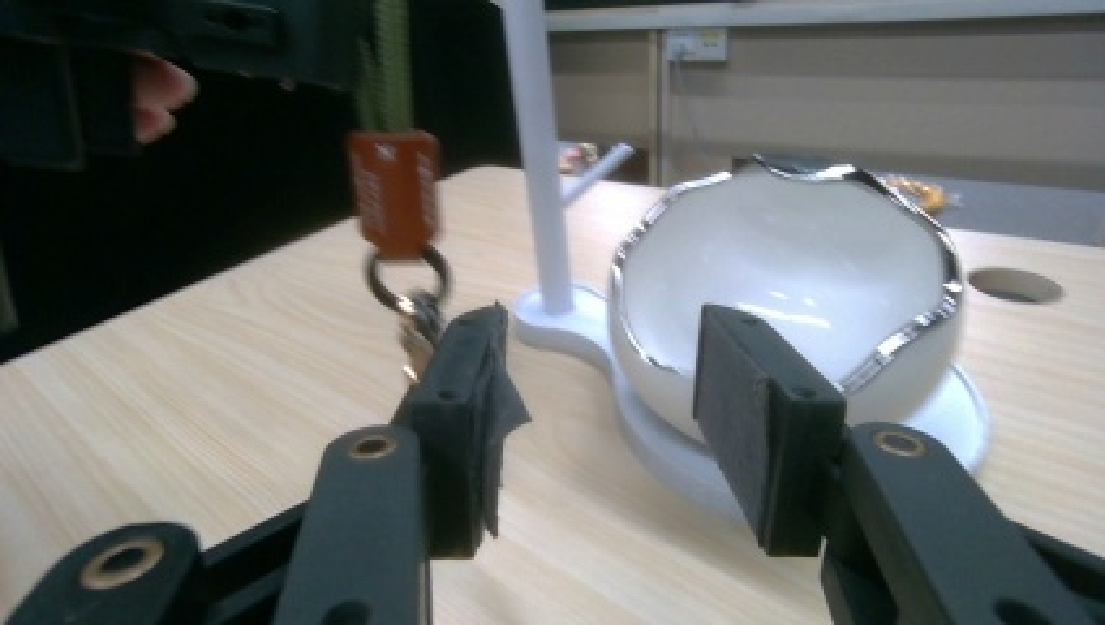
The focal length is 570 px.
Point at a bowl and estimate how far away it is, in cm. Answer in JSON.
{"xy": [785, 240], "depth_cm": 26.8}
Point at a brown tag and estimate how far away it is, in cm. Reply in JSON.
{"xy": [392, 157], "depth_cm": 15.6}
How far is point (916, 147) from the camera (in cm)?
139.7
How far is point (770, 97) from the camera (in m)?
1.49
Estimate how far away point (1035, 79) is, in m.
1.22
